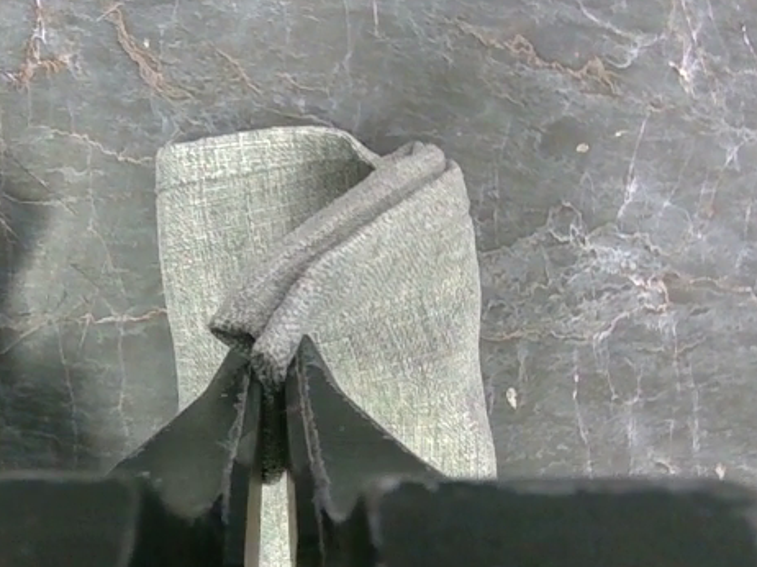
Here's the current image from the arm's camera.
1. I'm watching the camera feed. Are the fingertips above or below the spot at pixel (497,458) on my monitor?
above
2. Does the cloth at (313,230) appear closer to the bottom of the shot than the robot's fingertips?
no
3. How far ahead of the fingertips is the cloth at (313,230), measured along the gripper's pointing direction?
2 centimeters
